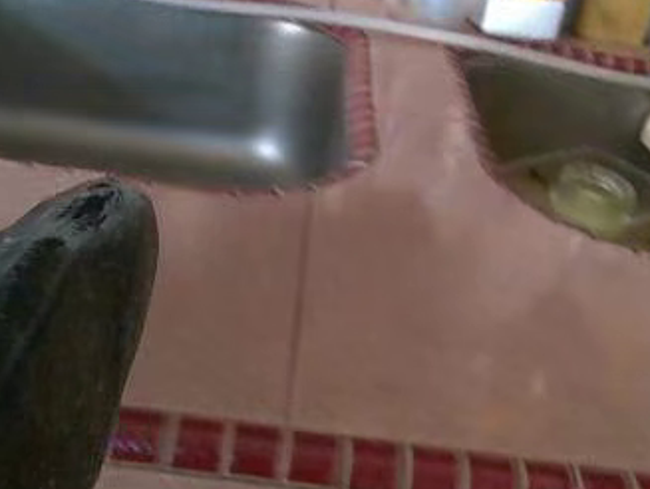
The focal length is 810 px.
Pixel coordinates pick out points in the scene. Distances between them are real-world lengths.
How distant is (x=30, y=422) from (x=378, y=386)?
0.766ft

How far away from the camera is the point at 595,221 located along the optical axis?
49.9 cm

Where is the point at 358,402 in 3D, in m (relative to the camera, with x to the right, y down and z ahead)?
(0.012, 0.055, 0.287)

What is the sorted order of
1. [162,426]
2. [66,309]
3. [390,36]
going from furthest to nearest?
[390,36] > [162,426] > [66,309]

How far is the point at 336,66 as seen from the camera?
2.015 feet

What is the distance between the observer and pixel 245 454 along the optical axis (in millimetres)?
264

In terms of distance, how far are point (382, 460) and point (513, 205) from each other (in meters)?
0.20

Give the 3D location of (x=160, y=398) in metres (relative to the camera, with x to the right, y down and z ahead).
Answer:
(-0.055, 0.051, 0.274)

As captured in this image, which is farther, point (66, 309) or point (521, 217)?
point (521, 217)

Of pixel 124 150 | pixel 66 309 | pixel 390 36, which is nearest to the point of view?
pixel 66 309

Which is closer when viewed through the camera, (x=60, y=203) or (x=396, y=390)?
(x=60, y=203)

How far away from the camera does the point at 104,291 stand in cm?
8.3

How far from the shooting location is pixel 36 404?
69 millimetres

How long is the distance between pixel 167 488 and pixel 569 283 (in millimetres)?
203

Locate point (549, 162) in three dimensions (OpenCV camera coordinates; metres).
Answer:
(0.200, -0.074, 0.699)

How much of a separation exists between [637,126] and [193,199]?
48.0 cm

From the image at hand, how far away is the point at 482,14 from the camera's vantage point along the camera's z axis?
67.0 cm

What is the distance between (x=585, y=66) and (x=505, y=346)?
1.335ft

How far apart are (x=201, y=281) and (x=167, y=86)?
40.7cm

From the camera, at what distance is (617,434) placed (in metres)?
0.29

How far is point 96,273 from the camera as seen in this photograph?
0.08 m

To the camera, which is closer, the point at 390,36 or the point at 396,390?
the point at 396,390

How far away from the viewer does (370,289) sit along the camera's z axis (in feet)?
1.12
